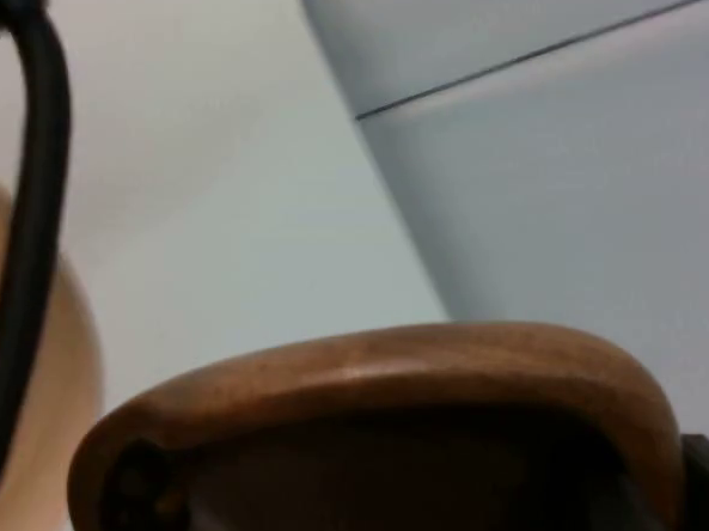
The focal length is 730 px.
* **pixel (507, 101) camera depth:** 0.48 metres.
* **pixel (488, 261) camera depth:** 0.57 metres.
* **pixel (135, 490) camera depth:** 0.11 metres.
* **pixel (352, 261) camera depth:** 0.52 metres.
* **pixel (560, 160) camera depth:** 0.48 metres.
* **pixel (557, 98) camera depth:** 0.46 metres.
